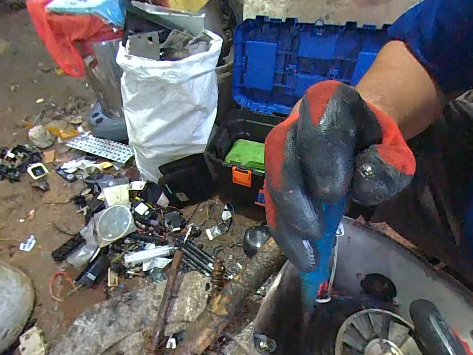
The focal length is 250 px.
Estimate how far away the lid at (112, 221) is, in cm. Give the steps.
Endpoints: (114, 205), (114, 241)
Actual size ≈ 11.6 cm
Size in pixels = 241 - 205 = 36 px
Depth = focal length * actual size / size in pixels = 250 * 11.6 / 36 = 80.6 cm
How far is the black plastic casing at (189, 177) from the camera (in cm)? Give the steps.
Endpoints: (162, 190), (210, 173)
Actual size ≈ 16.6 cm
Size in pixels = sqrt((210 - 162)^2 + (190 - 173)^2) = 51 px
Depth = focal length * actual size / size in pixels = 250 * 16.6 / 51 = 81.4 cm
